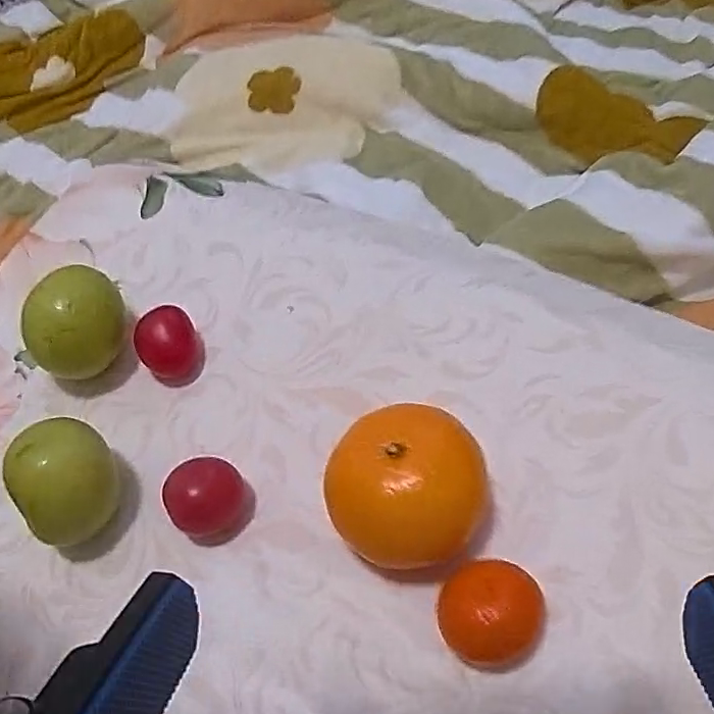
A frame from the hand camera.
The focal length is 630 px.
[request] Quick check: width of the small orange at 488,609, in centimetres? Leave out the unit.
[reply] 3.6
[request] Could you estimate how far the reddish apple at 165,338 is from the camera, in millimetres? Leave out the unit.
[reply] 263
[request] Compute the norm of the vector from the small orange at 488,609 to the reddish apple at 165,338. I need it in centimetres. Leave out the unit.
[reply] 18.2
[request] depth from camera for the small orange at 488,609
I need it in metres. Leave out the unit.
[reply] 0.197
